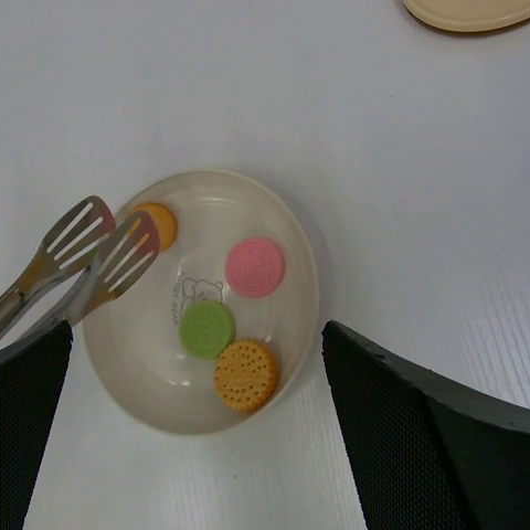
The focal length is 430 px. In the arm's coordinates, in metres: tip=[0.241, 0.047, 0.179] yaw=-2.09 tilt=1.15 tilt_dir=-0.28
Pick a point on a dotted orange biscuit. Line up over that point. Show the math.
Dotted orange biscuit: at (246, 367)
Where the gripper would land: (302, 344)
Gap right in the picture ≈ -0.038 m
Gap up in the picture ≈ -0.015 m
Picture right, in the arm's axes = (cos(yaw), sin(yaw)) = (cos(-2.09), sin(-2.09)) = (-0.496, -0.868)
Picture up, in the arm's axes = (-sin(yaw), cos(yaw)) = (0.868, -0.496)
Move = gap right × picture right + gap up × picture up = -0.038 × (-0.496, -0.868) + (-0.015) × (0.868, -0.496) = (0.006, 0.040) m
New position = tip + move = (0.241, 0.047) + (0.006, 0.040) = (0.247, 0.087) m
Distance to move = √(0.006² + 0.040²) = 0.040 m
Lined up already (within 0.02 m)? 0.040 ≥ 0.02, so no
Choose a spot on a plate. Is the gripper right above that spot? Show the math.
Plate: at (161, 385)
Where the gripper would land: (302, 344)
Gap right in the picture ≈ -0.114 m
Gap up in the picture ≈ -0.030 m
Picture right, in the arm's axes = (cos(yaw), sin(yaw)) = (cos(-2.09), sin(-2.09)) = (-0.496, -0.868)
Picture up, in the arm's axes = (-sin(yaw), cos(yaw)) = (0.868, -0.496)
Move = gap right × picture right + gap up × picture up = -0.114 × (-0.496, -0.868) + (-0.030) × (0.868, -0.496) = (0.031, 0.114) m
New position = tip + move = (0.241, 0.047) + (0.031, 0.114) = (0.272, 0.161) m
Distance to move = √(0.031² + 0.114²) = 0.118 m
Lined up (within 0.02 m)? 0.118 ≥ 0.02, so no
